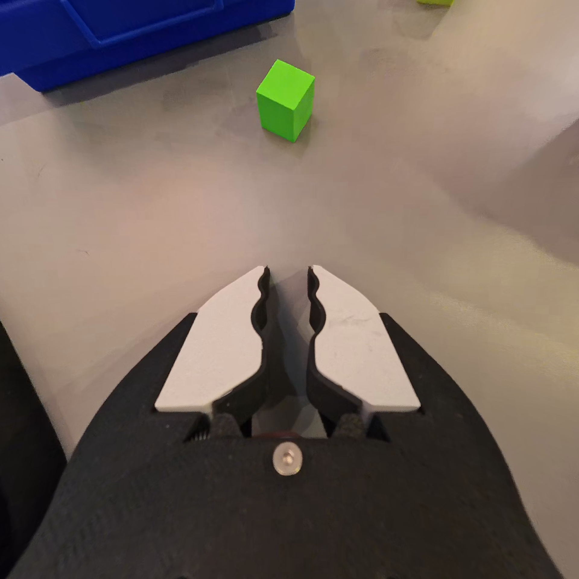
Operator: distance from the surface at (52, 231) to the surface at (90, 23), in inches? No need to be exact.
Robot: 5 inches
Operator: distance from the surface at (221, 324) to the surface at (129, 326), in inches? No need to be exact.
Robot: 3 inches
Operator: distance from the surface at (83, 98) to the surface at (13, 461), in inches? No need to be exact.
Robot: 9 inches
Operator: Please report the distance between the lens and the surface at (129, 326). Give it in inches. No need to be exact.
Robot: 6 inches
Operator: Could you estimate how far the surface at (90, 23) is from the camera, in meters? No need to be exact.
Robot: 0.13 meters
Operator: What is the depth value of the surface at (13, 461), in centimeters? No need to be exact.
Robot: 12 centimeters
